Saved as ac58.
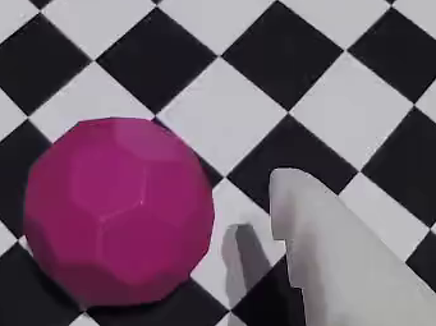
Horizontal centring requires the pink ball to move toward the right.
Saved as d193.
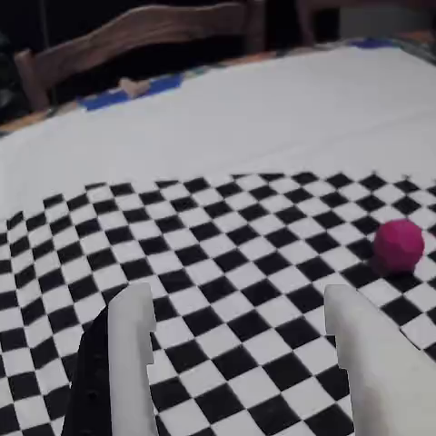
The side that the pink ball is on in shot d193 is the right.
